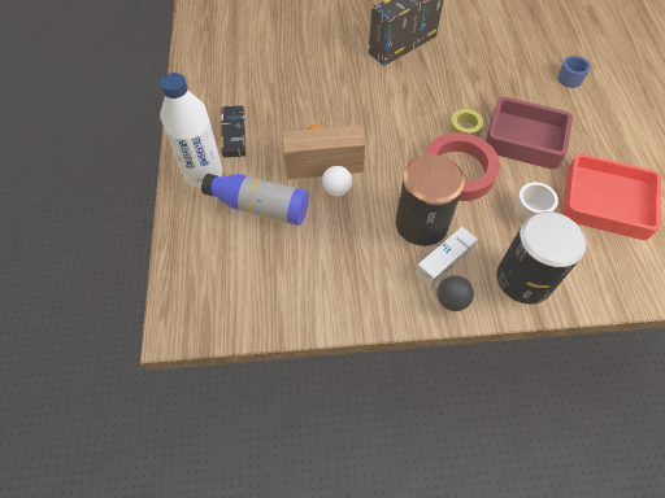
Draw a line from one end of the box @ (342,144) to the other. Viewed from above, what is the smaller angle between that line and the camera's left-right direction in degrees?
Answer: approx. 7 degrees
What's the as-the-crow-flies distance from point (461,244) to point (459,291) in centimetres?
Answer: approx. 7.9 centimeters
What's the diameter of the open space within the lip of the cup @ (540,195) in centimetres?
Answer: approx. 4.3 centimeters
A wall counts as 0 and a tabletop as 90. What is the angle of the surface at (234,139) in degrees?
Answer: approx. 90 degrees
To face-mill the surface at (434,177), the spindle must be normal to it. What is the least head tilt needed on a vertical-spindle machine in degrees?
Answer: approx. 0 degrees
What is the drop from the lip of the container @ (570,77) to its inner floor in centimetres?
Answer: approx. 2.5 centimeters
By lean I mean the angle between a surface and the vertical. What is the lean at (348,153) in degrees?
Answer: approx. 0 degrees
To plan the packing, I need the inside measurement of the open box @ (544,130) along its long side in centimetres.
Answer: approx. 9.9 centimeters
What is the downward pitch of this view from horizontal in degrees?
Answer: approx. 60 degrees
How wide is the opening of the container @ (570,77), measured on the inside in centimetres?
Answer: approx. 3.3 centimeters
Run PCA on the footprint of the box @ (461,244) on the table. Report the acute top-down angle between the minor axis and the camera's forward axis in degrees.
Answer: approx. 42 degrees
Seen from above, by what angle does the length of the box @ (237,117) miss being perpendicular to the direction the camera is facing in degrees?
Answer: approx. 84 degrees
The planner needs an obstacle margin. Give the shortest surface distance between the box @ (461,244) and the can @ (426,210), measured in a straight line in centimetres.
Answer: approx. 1.0 centimeters
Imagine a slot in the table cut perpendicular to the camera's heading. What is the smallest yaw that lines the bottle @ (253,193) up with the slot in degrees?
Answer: approx. 17 degrees
